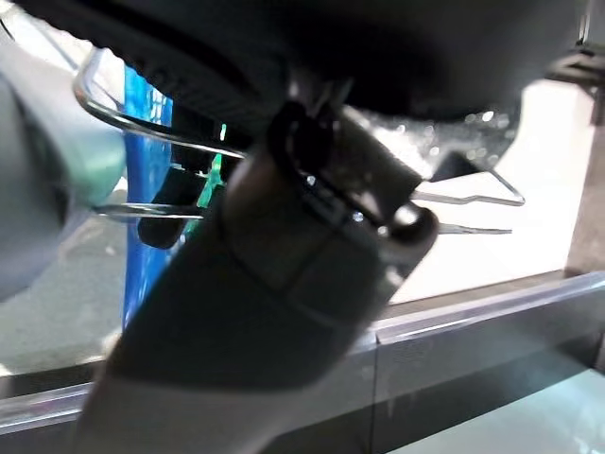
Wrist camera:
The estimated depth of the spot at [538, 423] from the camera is 72 cm.
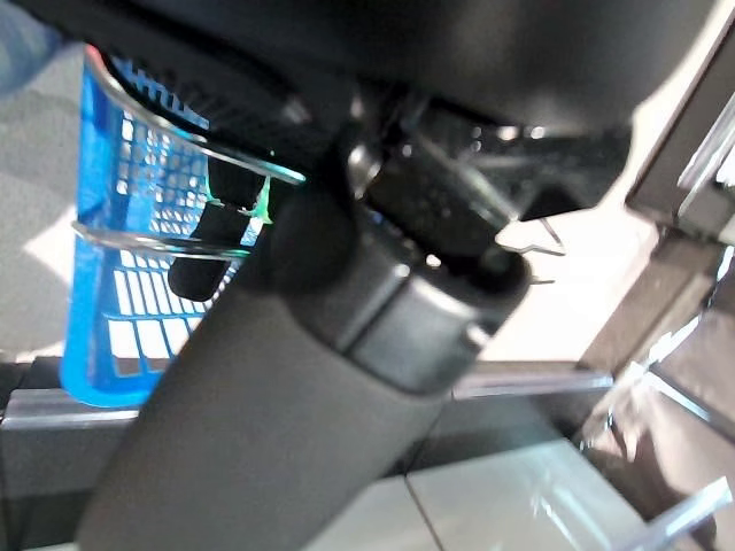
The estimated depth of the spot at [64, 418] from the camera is 48 cm.
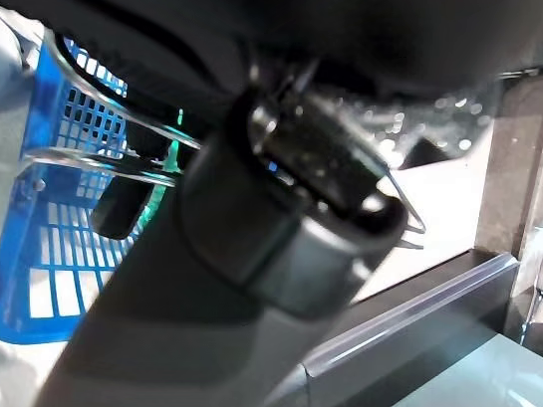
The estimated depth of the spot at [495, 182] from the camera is 102 cm.
